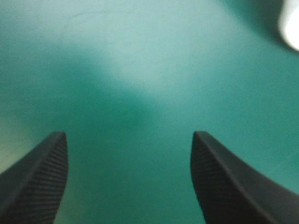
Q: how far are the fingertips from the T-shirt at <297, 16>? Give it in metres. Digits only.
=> 0.157
